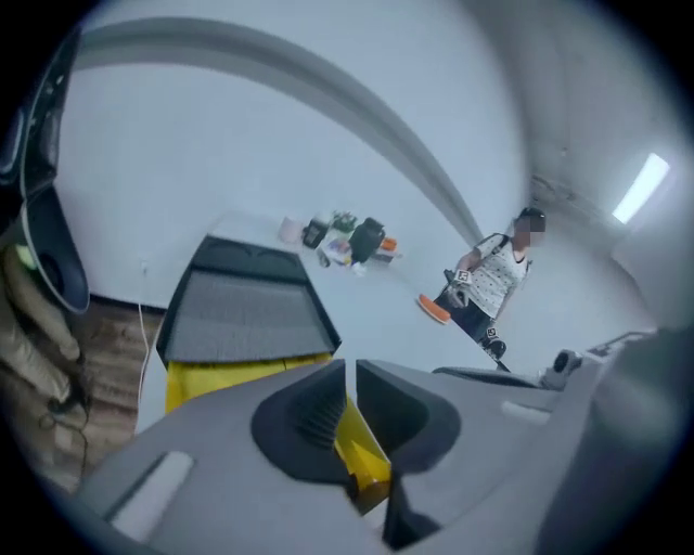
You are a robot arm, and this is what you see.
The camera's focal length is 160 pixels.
How far away does the open grey foam-lined lid seen at <240, 311> sit from the point where this was shot? Give it in meters. No need to be exact. Answer: ~0.20 m
Estimate the camera's range to pixel <440, 253>. Give it in meters. No need to be exact. Answer: ~1.69 m
Does pixel <351, 271> lie beyond 0.37 m of the camera? (Y/N) Answer: Y
closest to cam between pixel <330, 223> and pixel <354, 288>? Answer: Pixel <354, 288>
Say the depth of pixel <363, 320>. Give it in meters. No need to be exact. Answer: ~0.44 m
which is deeper pixel <369, 210> or pixel <256, 273> Answer: Pixel <369, 210>
